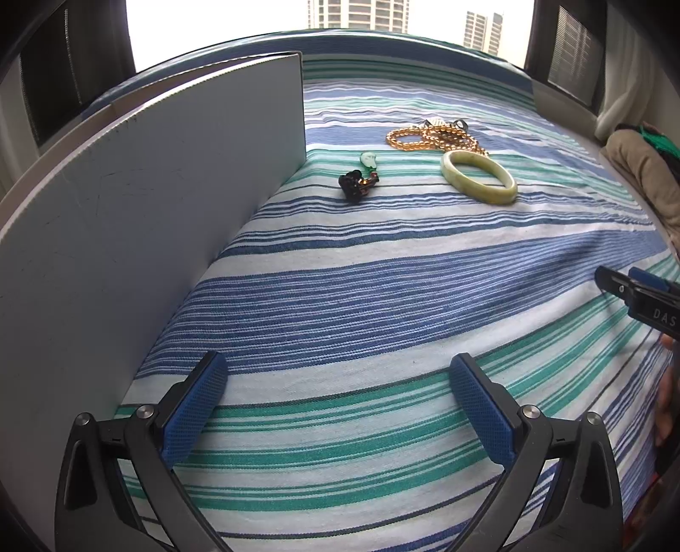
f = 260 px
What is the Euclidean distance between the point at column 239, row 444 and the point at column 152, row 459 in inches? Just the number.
2
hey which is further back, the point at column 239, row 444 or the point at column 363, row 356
point at column 363, row 356
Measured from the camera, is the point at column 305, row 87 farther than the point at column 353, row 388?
yep
